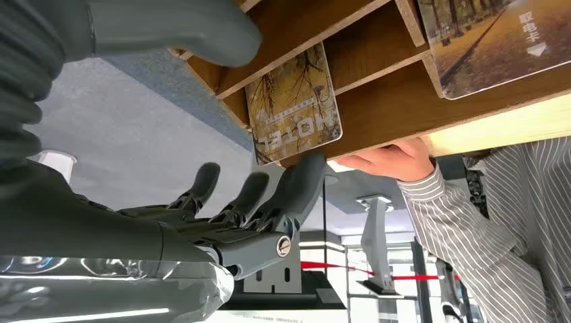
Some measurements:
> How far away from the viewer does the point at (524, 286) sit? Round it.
Around 0.38 m
